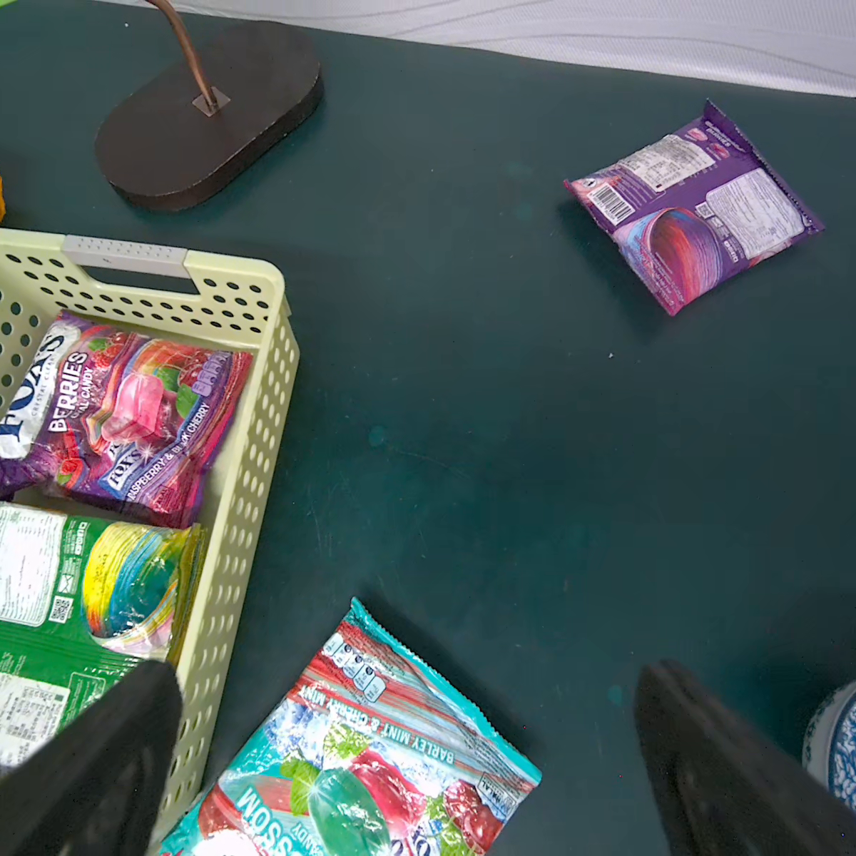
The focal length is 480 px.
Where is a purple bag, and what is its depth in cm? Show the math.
Position in the image: (694, 206)
Edges: (658, 142), (733, 274)
Apparent span = √((733 - 658)² + (274 - 142)²) = 152 px
Physical span ≈ 12.9 cm
Distance from the camera = focal length × physical span / apparent span = 480 × 12.9 / 152 = 40.7 cm
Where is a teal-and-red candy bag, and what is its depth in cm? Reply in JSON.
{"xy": [376, 768], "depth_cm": 26.1}
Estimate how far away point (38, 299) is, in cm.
34.3
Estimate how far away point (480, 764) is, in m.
0.26
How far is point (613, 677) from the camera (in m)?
0.29
